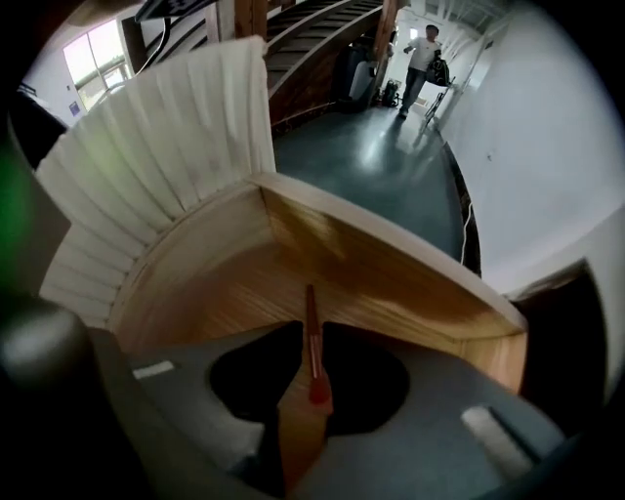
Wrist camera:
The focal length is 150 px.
Query: For this image, determine the depth of the point at (362, 118). Give it in centimeters. Reply in plain English.
Result: Estimated at 116.6cm.
Query: How much distance lies between the point at (311, 145) and the point at (362, 118), point to point, in centimeters? Reply in plain English.
Result: Just about 91.8cm.
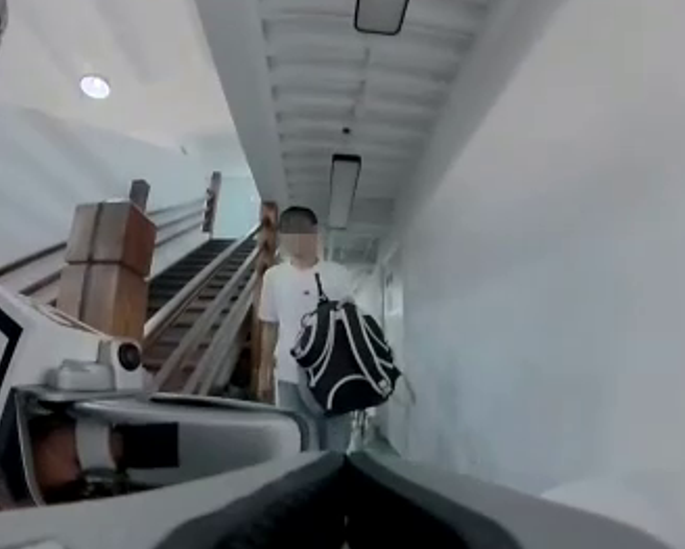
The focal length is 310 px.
Query: For this image, determine the depth of the point at (262, 53). Give it in centimeters. Reply in plain English.
Result: Estimated at 162.9cm.
Query: How much distance lies between the point at (262, 53) and the point at (383, 157), point to point, in centimeters? Reply in plain English.
Result: Just about 150.2cm.
